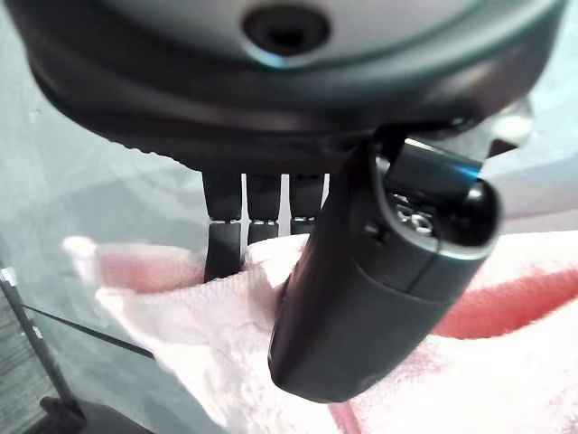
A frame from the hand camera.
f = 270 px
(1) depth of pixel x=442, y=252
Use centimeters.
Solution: 4.5
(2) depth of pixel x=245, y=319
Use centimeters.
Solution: 13.8
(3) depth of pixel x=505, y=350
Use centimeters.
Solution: 10.9
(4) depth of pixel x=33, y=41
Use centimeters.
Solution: 4.5
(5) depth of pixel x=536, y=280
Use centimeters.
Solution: 10.0
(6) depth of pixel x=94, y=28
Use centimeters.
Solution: 3.9
